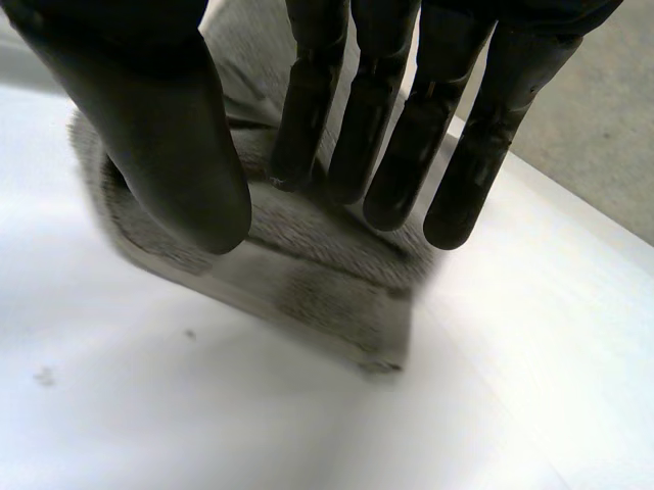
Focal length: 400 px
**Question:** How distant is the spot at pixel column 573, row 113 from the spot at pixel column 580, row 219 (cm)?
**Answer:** 24.9 cm.

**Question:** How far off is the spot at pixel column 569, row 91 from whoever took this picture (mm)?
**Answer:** 686 mm.

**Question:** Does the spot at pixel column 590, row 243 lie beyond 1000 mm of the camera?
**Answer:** No.

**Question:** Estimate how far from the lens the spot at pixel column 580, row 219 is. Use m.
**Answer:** 0.539 m.

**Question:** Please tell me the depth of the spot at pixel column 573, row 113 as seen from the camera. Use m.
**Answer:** 0.680 m.

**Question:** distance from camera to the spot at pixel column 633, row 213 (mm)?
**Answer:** 608 mm.

